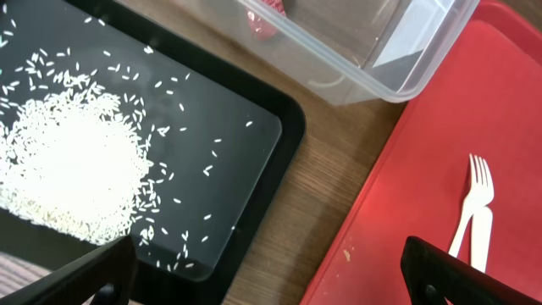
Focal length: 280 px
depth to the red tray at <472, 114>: 28.9 centimetres
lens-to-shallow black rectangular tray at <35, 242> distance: 20.3 centimetres
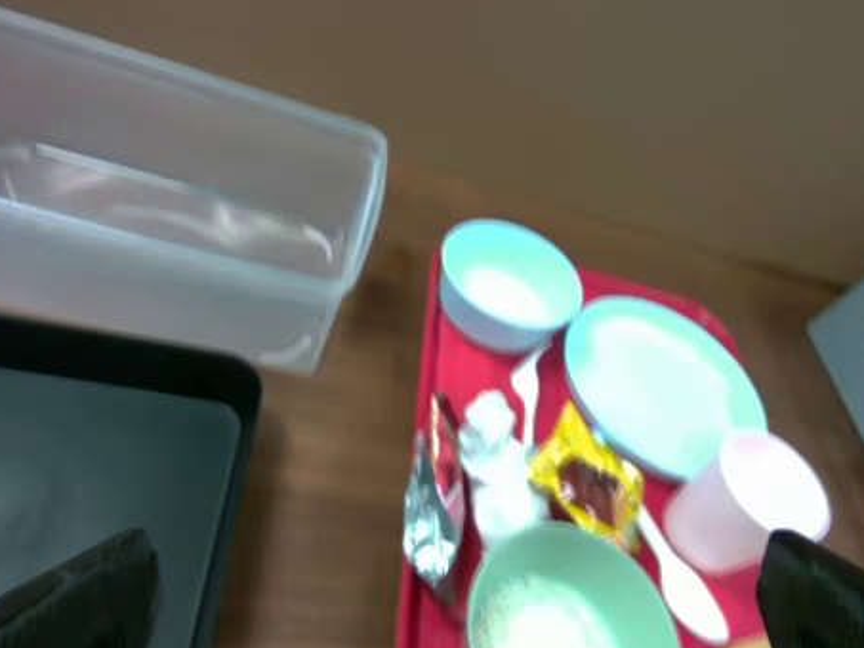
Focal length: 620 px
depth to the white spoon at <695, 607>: 39.1 centimetres
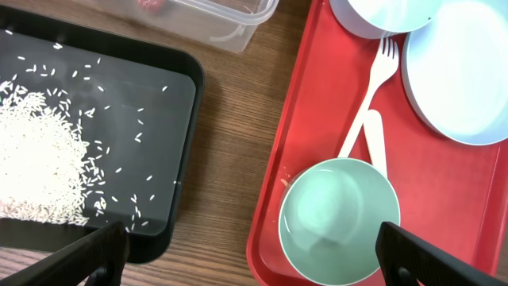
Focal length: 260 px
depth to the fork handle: 28.4 centimetres
